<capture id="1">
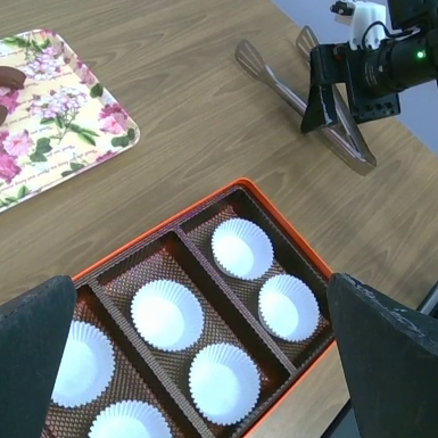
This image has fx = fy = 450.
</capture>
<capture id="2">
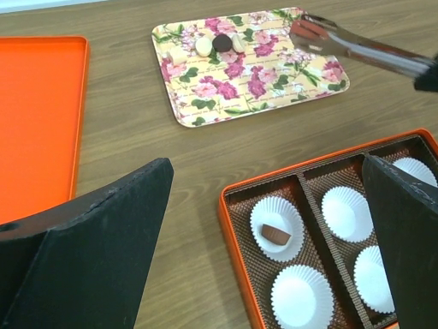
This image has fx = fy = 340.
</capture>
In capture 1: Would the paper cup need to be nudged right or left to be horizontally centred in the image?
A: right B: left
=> A: right
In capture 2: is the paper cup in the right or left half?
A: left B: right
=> B: right
